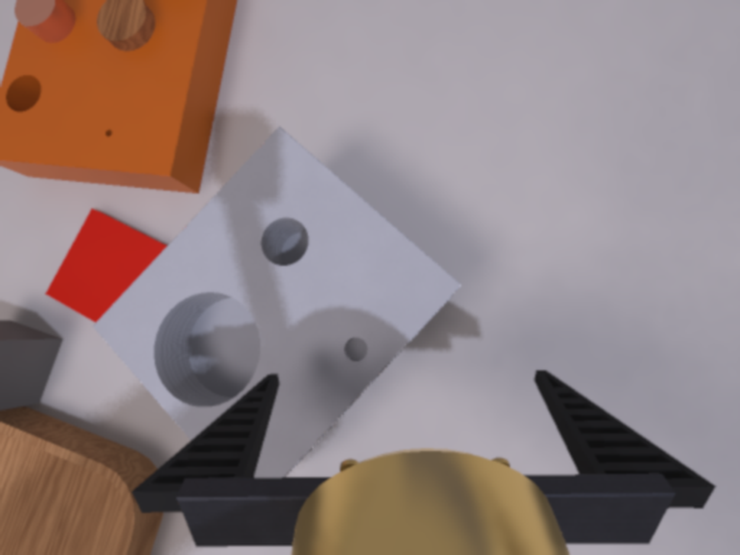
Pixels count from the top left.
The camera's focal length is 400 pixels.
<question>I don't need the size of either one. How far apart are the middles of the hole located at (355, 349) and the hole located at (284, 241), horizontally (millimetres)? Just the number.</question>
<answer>58</answer>
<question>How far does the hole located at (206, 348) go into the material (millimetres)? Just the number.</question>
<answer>27</answer>
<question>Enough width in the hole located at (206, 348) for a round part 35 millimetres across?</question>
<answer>yes</answer>
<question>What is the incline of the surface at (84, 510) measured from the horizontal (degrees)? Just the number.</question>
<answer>0</answer>
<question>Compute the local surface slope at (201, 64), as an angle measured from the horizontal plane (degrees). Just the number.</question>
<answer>89</answer>
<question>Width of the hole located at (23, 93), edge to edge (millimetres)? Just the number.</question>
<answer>25</answer>
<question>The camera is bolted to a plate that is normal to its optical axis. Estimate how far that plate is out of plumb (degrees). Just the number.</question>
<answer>79</answer>
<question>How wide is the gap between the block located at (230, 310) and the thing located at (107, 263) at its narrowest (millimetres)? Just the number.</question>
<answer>24</answer>
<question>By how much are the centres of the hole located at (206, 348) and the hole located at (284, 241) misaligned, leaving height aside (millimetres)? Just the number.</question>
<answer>59</answer>
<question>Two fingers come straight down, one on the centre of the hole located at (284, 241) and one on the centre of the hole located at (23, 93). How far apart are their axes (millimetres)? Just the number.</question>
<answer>212</answer>
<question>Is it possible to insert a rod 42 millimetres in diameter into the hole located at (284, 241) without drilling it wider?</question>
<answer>no</answer>
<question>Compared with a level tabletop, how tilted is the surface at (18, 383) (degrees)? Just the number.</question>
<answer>90</answer>
